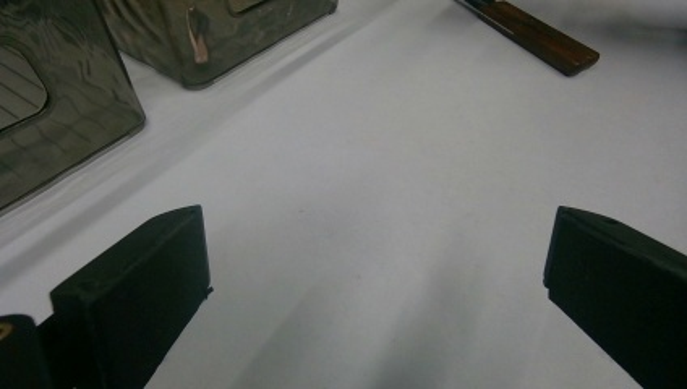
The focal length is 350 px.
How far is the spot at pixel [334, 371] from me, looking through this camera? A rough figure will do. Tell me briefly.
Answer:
Maybe 12 cm.
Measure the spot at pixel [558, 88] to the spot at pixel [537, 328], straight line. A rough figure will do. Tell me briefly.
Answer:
About 18 cm, straight-line.
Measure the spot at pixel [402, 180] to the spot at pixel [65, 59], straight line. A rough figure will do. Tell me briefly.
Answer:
I'd say 15 cm.
